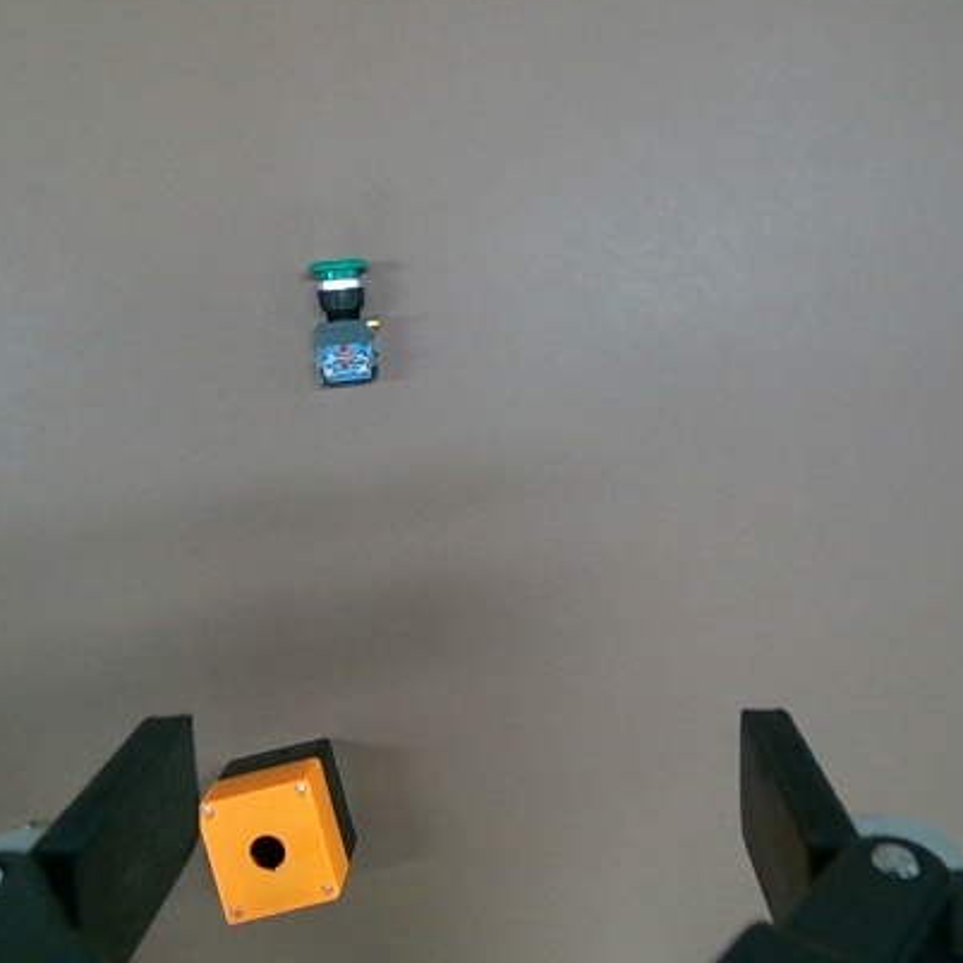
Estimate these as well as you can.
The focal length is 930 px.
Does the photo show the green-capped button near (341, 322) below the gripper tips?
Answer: No.
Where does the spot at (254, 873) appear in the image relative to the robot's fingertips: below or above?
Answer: Below.
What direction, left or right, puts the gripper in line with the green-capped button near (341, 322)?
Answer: Left.
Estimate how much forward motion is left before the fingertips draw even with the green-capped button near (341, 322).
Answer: 43.3 centimetres.
